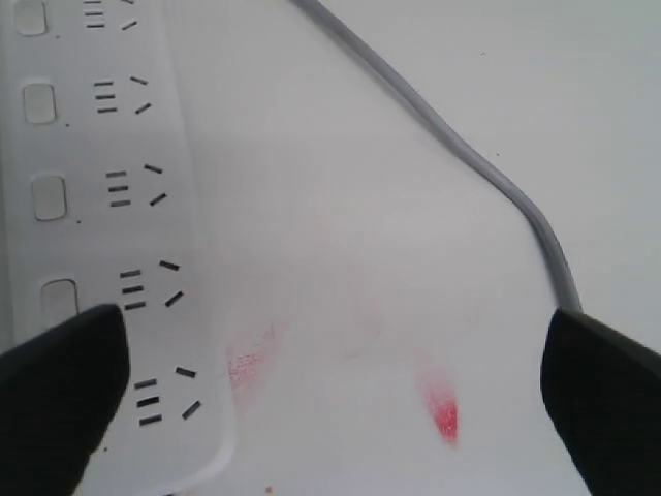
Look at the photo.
Operator: teleop check: sideways distance from claw to the small white push switch at <58, 295>, in mm? Tell me briefly.
Robot: 103 mm left or so.
Operator: What distance is the power strip from the robot's fingertips, in mm? Tell me briefly.
Robot: 131 mm in a straight line.
Operator: How far does the TCP still need to travel forward to reach the level of the small white push switch at <58, 295>, in mm? Tell me briefly.
Robot: Around 74 mm forward.
